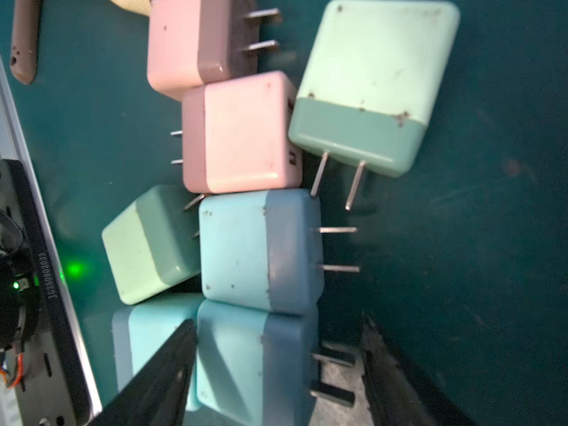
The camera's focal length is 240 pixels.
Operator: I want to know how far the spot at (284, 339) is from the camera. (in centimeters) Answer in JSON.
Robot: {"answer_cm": 8.2}
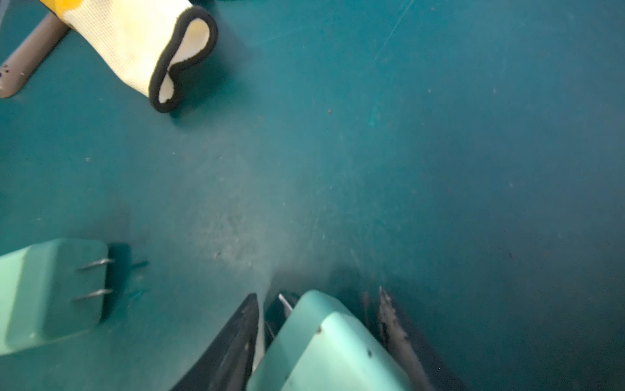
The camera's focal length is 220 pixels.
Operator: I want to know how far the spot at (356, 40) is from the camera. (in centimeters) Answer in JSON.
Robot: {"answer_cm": 14.7}
